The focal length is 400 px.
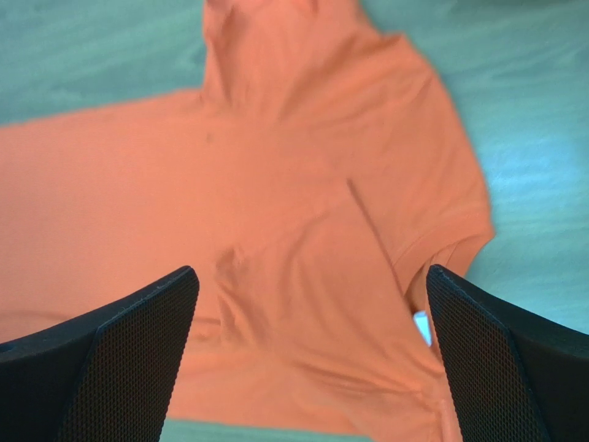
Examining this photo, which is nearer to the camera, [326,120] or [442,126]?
[442,126]

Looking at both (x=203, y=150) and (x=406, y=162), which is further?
(x=203, y=150)

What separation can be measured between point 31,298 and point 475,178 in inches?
19.59

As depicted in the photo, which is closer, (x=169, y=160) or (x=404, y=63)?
(x=404, y=63)

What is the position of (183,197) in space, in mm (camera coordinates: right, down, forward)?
(-108, -23, 405)

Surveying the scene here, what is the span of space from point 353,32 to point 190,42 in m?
0.163

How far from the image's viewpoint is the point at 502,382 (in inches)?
3.31

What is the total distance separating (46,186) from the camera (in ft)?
1.540

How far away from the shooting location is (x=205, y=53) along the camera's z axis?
39.0cm

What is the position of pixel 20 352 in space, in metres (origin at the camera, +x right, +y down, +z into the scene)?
(-0.050, 0.024, 0.076)

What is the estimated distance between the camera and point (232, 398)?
39.4cm

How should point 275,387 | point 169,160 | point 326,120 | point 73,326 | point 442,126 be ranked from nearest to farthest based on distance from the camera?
point 73,326
point 442,126
point 326,120
point 275,387
point 169,160

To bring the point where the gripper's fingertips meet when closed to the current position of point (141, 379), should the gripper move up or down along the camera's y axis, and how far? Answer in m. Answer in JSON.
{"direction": "down", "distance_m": 0.021}

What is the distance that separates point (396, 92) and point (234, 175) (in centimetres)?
16.5

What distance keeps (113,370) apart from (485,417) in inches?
3.52

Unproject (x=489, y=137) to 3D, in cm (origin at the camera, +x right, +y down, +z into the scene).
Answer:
(15.3, -6.6, 30.2)

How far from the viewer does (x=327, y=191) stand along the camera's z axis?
351mm

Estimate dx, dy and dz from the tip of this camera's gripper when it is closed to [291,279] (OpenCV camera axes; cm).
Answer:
(-0.8, 3.2, 21.7)

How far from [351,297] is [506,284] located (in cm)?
12.6

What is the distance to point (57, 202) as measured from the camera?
18.29 inches

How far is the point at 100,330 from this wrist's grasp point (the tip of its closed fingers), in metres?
0.076

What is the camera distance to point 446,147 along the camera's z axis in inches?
12.33

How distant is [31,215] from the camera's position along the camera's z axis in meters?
0.480

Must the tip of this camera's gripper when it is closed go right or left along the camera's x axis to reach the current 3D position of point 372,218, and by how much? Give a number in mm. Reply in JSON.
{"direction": "right", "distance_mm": 61}

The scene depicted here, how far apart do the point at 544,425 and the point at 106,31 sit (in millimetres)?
496

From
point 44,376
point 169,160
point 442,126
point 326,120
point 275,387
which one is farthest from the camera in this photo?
point 169,160

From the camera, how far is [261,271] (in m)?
0.377
